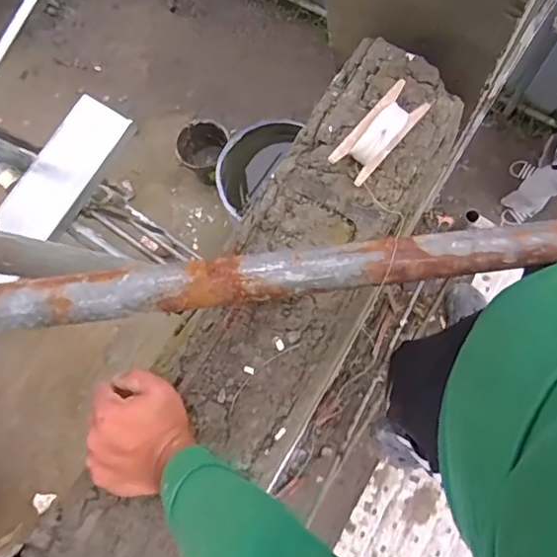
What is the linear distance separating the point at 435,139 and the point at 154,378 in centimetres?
45.6

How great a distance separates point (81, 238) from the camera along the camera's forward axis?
1.431 m

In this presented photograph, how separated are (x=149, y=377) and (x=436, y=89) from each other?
517 millimetres

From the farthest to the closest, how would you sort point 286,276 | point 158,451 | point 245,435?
1. point 245,435
2. point 158,451
3. point 286,276

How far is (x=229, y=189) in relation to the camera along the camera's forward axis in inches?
96.72

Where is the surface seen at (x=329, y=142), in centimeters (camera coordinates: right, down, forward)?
(7.1, -18.9, 73.7)

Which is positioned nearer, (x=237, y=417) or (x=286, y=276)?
(x=286, y=276)

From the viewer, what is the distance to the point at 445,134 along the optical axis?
0.718m

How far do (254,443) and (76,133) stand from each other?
100.3cm

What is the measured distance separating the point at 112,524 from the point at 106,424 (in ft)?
0.511

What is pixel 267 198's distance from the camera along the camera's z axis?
2.429 ft

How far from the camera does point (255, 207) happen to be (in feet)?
2.446

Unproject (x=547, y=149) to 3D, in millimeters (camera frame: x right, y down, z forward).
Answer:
(1251, -594, 2360)

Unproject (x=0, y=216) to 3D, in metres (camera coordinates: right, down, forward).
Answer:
(-0.663, -0.167, 1.444)

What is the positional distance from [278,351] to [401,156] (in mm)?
295

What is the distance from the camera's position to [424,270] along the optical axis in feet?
1.825

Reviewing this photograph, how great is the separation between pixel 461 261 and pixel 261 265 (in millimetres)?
204

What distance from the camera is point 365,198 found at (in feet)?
2.344

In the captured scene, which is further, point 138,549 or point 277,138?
point 277,138

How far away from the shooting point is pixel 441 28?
69.8cm

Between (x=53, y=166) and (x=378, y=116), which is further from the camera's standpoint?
(x=53, y=166)

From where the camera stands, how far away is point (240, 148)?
2464mm

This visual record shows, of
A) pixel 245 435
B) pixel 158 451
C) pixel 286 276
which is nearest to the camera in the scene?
pixel 286 276
